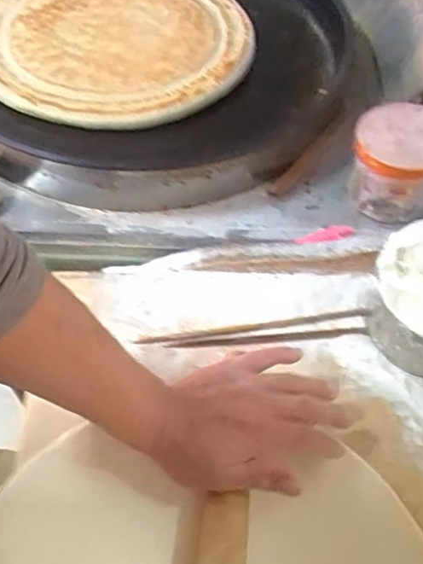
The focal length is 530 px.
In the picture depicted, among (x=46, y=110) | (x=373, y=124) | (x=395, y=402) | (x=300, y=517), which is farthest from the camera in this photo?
(x=46, y=110)

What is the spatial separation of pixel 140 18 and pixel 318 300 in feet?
1.629

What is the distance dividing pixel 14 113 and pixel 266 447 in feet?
1.676

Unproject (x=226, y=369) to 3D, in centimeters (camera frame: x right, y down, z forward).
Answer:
(1.2, 7.2, 42.8)

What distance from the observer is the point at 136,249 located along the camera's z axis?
0.589m

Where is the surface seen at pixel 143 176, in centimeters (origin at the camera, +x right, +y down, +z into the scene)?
(-7.2, -11.1, 56.5)

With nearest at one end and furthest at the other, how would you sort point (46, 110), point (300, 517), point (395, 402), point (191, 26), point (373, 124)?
point (300, 517) → point (395, 402) → point (373, 124) → point (46, 110) → point (191, 26)

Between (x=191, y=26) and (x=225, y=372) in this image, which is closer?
(x=225, y=372)

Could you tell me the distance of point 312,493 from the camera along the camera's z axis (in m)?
0.408

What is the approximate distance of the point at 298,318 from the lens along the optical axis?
0.525 metres

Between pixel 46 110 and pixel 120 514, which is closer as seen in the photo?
pixel 120 514

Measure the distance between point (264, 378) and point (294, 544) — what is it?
0.431ft

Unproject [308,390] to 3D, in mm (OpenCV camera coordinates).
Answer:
(79, 88, 428)

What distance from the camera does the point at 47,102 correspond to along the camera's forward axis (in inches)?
25.23

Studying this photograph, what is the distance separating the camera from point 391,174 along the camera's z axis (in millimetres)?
546

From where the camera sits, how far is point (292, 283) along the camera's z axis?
55.4 cm

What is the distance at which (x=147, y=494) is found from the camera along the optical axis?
41.8cm

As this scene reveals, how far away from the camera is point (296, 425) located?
40.6 cm

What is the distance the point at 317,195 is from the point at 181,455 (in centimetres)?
36.1

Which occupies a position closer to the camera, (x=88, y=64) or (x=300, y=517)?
(x=300, y=517)

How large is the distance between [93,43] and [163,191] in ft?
0.881

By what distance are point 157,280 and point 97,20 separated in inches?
16.59

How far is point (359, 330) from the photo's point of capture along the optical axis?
1.704ft
